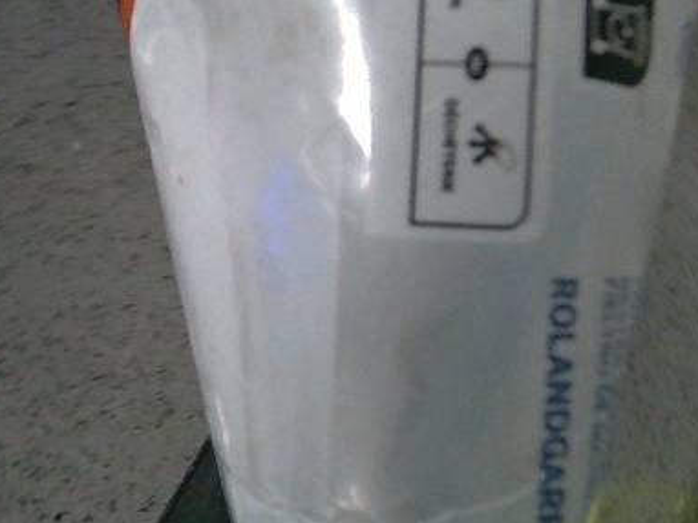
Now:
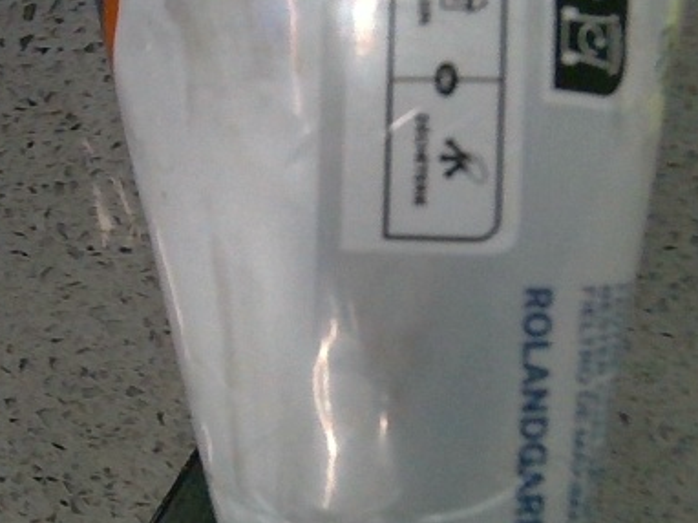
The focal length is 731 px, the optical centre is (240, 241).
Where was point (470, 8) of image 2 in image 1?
moved
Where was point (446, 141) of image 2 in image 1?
moved
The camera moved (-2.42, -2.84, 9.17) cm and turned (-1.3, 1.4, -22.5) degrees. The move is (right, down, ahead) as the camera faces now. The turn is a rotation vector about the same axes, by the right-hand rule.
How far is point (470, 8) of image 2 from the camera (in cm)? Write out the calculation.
In image 1: it moved, so can't triangulate
Depth ≈ 5.3 cm
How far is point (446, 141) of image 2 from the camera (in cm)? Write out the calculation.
In image 1: it moved, so can't triangulate
Depth ≈ 5.4 cm
